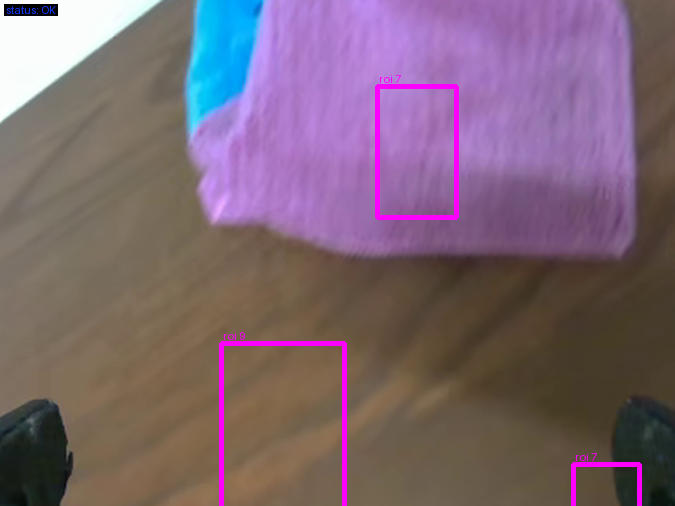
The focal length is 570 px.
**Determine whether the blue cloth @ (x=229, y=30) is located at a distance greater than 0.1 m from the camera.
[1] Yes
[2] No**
1

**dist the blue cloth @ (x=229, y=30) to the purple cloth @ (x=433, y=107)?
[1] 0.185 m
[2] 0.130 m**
2

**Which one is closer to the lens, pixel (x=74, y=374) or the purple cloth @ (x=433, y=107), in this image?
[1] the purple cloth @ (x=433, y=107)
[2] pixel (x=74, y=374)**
1

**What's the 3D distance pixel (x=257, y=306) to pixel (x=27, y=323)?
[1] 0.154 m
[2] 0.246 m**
1

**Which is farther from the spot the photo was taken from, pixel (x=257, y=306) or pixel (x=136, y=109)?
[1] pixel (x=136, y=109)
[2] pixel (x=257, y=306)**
1

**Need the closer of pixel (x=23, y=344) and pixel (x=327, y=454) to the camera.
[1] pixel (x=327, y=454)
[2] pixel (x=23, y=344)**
1

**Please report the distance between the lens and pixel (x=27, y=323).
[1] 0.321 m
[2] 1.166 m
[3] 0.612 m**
1

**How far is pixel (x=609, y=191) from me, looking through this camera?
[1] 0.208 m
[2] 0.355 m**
1

